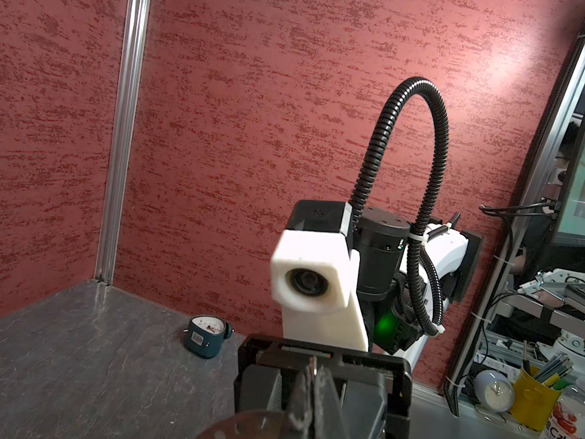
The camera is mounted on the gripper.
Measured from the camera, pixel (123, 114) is 826 mm away.
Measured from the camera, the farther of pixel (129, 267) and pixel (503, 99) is pixel (129, 267).
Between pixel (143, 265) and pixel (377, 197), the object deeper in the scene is pixel (143, 265).
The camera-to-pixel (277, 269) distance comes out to 138 mm.
